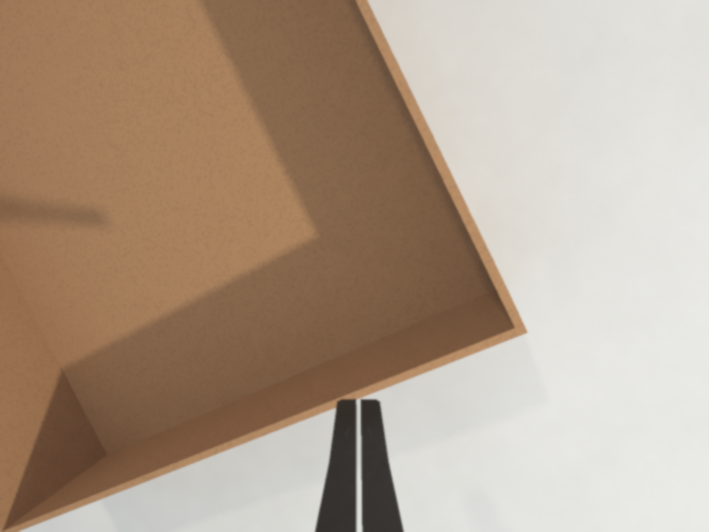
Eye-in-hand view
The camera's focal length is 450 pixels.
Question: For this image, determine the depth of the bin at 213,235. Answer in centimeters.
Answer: 21.5 cm

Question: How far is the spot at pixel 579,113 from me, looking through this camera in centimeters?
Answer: 17.4 cm

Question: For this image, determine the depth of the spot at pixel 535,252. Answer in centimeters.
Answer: 18.5 cm

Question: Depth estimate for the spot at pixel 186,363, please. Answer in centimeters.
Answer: 23.0 cm

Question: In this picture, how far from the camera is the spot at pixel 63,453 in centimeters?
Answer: 23.1 cm

